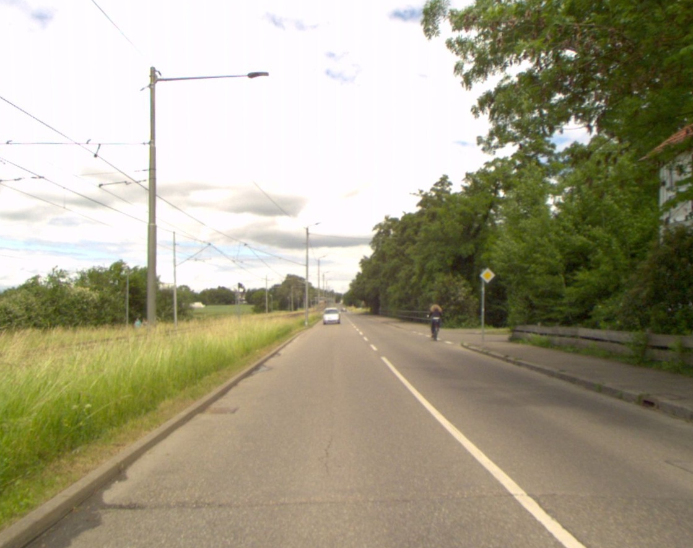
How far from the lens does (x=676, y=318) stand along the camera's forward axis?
14.2 meters

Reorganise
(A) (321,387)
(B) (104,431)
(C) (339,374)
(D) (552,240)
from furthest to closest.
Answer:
(D) (552,240) → (C) (339,374) → (A) (321,387) → (B) (104,431)

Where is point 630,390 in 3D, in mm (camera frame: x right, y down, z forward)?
(5156, 2134, 10332)

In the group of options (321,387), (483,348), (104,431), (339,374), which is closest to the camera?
(104,431)

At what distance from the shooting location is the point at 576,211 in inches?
902

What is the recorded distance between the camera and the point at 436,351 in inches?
787

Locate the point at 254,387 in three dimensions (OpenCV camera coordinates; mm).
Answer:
(-2018, 2467, 12027)

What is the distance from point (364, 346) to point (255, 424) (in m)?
14.1

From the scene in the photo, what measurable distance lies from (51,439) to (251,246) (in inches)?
1752

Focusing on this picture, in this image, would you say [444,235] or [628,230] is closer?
[628,230]

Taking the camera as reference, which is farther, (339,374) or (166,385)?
(339,374)

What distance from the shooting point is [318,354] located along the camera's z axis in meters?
19.7

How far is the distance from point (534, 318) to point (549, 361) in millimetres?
8388

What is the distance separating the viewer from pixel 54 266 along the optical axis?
135ft

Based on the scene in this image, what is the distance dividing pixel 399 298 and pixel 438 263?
77.0ft

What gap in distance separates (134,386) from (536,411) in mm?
6249

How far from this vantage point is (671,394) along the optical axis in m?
9.76

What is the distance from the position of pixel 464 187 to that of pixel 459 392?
146ft

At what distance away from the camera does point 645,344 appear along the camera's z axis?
46.0ft

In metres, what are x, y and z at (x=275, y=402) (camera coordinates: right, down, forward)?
(-1.29, 2.34, 10.05)

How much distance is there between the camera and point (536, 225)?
22.8m

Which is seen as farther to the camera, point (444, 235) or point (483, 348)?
point (444, 235)

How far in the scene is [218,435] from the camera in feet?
24.5
